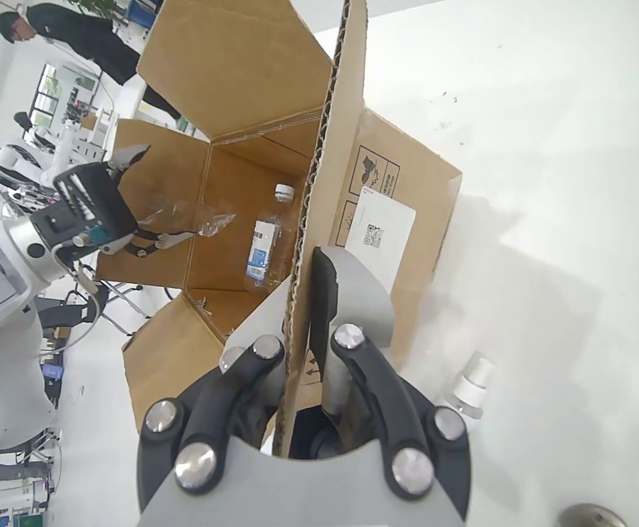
proximity winner the spot at (59,181) vs the small white spray bottle seen at (472,381) = spot at (59,181)
the spot at (204,229) compared to the spot at (539,415), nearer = spot at (539,415)
the spot at (48,462) camera distance (centimetres) = 344.5
